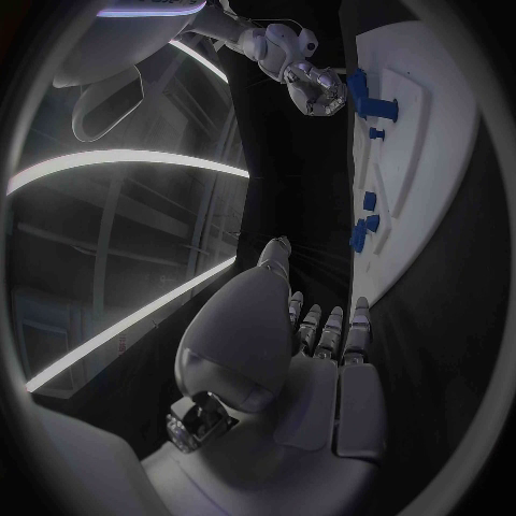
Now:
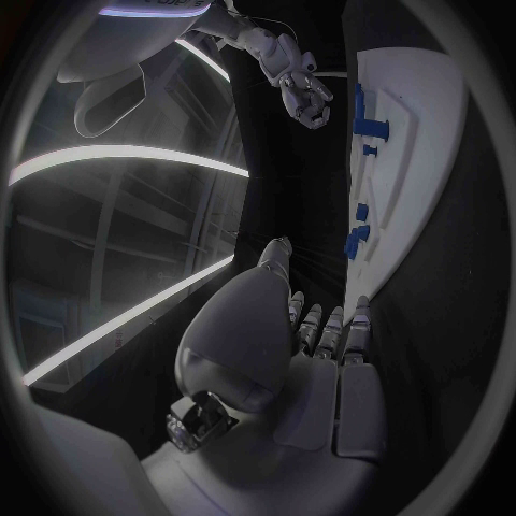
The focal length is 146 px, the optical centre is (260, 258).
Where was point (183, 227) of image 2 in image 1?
[184, 230]
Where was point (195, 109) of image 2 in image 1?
[193, 111]
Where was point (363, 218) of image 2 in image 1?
[372, 207]
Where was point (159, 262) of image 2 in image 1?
[161, 266]
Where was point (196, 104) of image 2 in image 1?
[194, 107]
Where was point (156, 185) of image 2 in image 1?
[156, 189]
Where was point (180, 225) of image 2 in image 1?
[181, 228]
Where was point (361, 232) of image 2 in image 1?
[370, 223]
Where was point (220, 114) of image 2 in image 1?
[219, 116]
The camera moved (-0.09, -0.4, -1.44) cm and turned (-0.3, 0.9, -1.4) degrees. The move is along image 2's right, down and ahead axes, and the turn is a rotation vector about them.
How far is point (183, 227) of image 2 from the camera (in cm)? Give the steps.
In image 1: (184, 230)
Lens distortion: too large to triangulate
Depth ≈ 220.2 cm
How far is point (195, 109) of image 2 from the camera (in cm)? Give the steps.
In image 1: (193, 111)
Lens distortion: too large to triangulate
Depth ≈ 195.6 cm
